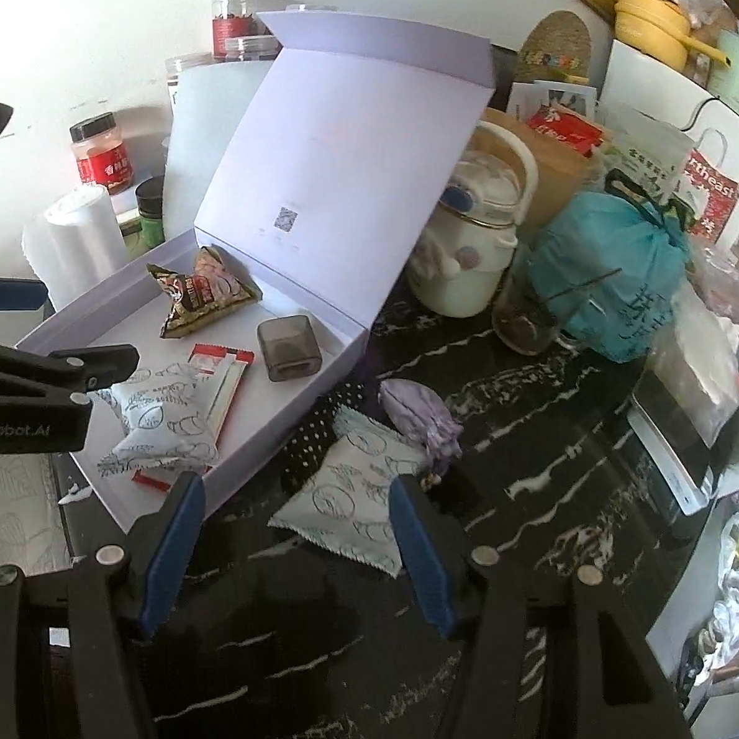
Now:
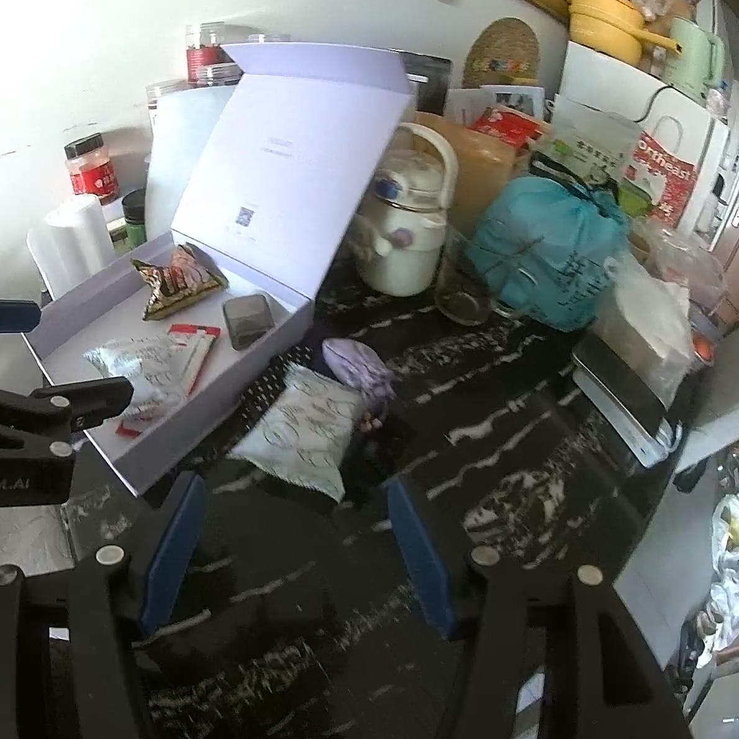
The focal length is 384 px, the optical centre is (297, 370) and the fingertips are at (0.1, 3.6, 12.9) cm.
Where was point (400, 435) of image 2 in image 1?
[463, 497]
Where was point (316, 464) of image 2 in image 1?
[373, 538]
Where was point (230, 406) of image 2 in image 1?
[267, 454]
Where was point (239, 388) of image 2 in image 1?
[279, 433]
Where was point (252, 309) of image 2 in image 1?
[292, 330]
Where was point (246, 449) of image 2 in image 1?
[291, 515]
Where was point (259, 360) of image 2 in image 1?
[304, 401]
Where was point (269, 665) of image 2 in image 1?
out of view
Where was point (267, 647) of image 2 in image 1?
[309, 722]
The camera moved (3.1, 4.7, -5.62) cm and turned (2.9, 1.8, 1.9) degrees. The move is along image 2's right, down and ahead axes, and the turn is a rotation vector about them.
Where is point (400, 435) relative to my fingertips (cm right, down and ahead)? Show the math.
In image 1: (463, 497)
Lens distortion: too large to triangulate
Depth by eye ≈ 32.9 cm
Right of the camera ≈ 9.1 cm
Down from the camera ≈ 5.8 cm
From the fingertips = (right, down, depth) - fingertips = (9.1, 5.8, 32.9) - (0.1, 3.6, 12.9) = (9.0, 2.2, 20.0) cm
Between the fingers? no
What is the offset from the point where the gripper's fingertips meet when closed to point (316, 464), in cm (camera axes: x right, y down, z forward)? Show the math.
In image 1: (373, 538)
Lens distortion: too large to triangulate
Depth by eye ≈ 27.8 cm
Right of the camera ≈ 1.4 cm
Down from the camera ≈ 7.0 cm
From the fingertips = (right, down, depth) - fingertips = (1.4, 7.0, 27.8) - (0.1, 3.6, 12.9) = (1.3, 3.4, 14.9) cm
Between the fingers? no
